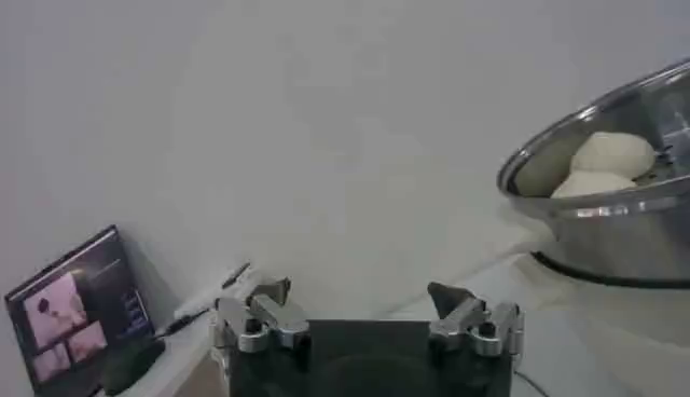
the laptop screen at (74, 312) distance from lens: 0.78 m
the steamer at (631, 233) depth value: 0.22 m
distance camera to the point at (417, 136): 0.64 m
